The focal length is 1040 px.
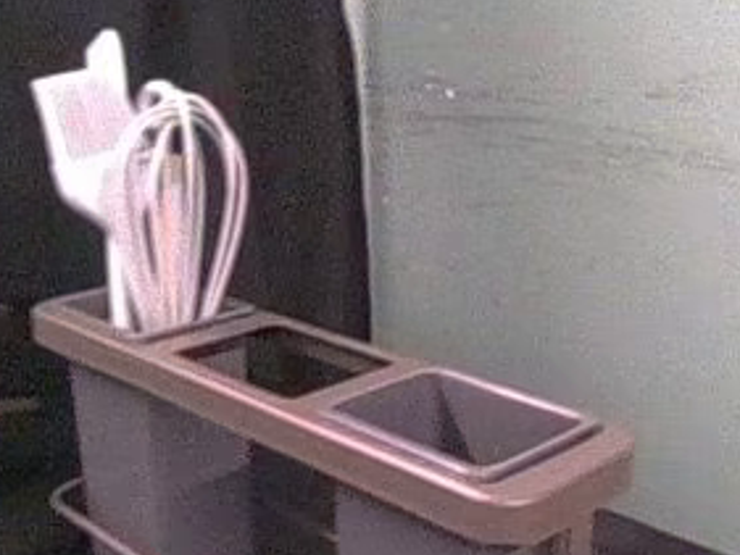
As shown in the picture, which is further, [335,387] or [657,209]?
[657,209]

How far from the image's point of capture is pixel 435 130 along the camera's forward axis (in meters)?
1.00

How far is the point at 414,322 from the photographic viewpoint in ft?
3.55

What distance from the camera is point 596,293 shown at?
90.7cm

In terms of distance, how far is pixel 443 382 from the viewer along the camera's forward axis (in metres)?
0.32

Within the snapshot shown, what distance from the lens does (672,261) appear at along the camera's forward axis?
0.85 m

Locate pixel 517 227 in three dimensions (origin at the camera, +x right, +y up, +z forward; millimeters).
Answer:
(137, 46, 955)

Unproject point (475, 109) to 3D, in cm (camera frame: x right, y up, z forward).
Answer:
(9.8, 15.5, 96.0)

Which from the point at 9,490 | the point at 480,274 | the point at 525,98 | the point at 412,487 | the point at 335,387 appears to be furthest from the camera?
the point at 480,274

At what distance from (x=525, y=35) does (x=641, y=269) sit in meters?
0.23

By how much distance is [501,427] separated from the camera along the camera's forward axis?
30.5 centimetres

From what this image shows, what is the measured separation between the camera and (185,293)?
1.247ft

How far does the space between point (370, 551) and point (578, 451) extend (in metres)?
0.07

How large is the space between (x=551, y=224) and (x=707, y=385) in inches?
7.75

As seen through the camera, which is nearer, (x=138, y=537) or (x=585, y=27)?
(x=138, y=537)

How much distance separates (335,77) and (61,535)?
1.917ft

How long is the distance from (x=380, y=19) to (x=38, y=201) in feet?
1.20

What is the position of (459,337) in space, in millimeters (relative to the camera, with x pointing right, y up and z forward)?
(91, -61, 1040)

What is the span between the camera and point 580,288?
0.92m

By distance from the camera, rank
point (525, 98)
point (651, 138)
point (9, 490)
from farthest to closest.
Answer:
1. point (525, 98)
2. point (651, 138)
3. point (9, 490)

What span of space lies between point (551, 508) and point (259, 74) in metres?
0.80

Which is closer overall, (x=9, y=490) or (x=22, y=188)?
(x=9, y=490)

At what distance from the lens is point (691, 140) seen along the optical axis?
0.81 meters
